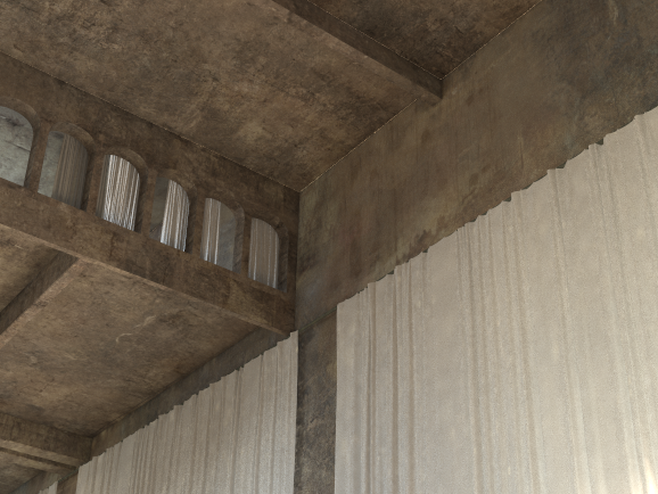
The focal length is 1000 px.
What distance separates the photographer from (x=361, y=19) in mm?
13936

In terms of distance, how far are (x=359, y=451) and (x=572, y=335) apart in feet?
11.7

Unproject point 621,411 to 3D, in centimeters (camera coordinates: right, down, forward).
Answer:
(285, 161, 979)

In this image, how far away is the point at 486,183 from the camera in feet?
43.1

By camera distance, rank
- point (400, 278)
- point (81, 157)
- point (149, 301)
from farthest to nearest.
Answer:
point (149, 301) → point (81, 157) → point (400, 278)

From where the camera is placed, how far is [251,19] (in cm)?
1395

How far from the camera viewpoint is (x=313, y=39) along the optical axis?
46.7ft

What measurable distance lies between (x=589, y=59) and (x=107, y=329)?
889cm

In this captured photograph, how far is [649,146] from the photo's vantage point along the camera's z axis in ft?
35.7

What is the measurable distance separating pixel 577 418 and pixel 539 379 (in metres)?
0.72

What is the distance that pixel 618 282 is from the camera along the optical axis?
10399 millimetres

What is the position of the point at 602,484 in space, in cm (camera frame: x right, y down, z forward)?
(265, 230, 963)

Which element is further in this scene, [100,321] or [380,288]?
[100,321]

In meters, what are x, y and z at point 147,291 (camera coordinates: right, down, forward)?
(-2.87, 0.71, 15.71)

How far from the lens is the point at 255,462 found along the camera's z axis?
48.5 ft

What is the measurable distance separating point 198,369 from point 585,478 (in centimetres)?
939

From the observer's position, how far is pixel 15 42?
47.0 feet

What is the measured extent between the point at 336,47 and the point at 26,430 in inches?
426

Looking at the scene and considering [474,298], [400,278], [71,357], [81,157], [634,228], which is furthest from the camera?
[71,357]

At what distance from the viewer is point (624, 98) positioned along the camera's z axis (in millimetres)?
11679

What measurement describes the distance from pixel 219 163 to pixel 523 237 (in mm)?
6047

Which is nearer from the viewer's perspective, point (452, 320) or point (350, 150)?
point (452, 320)

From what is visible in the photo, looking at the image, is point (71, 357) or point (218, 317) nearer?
point (218, 317)
